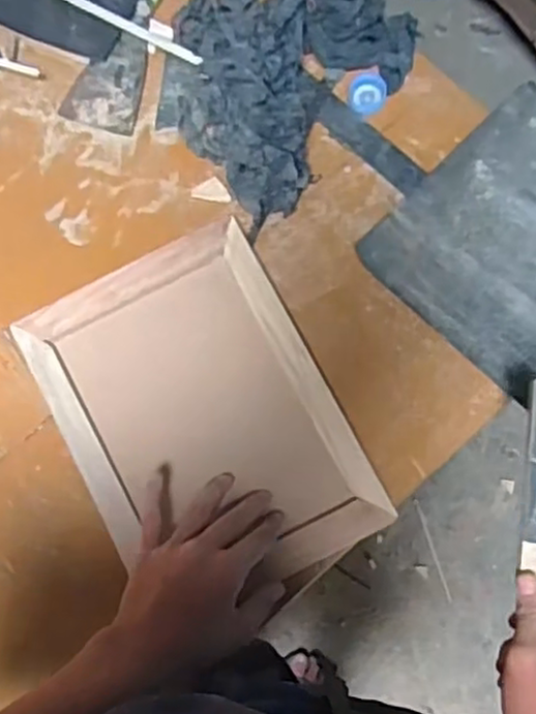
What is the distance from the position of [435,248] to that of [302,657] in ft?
2.90

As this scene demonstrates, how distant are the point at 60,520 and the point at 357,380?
0.887ft

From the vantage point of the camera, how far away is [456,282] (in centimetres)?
62.8

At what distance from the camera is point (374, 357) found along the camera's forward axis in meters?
0.61

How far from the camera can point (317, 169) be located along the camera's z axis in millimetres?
674

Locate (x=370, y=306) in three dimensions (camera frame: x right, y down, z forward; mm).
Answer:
(86, -38, 627)

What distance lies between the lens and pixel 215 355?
612mm

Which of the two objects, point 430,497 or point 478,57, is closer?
point 430,497

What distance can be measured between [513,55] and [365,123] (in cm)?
113.3

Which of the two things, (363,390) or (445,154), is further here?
(445,154)

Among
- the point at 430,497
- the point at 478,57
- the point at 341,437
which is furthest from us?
the point at 478,57

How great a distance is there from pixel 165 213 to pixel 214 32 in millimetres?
157

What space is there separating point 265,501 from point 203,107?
12.60 inches

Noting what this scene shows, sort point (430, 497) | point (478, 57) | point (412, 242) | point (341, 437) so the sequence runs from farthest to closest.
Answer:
point (478, 57) → point (430, 497) → point (412, 242) → point (341, 437)

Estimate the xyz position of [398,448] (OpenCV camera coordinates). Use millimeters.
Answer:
(107, 77, 581)

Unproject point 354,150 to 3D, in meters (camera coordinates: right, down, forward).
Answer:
(0.075, -0.173, 0.682)

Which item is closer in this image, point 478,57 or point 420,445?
point 420,445

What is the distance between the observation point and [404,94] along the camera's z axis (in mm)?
689

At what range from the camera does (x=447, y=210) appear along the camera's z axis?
2.148 feet

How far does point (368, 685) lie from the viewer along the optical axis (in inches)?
48.11

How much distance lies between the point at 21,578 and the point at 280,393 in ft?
0.86

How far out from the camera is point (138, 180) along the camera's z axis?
0.68 m

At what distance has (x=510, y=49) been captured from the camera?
5.448 feet
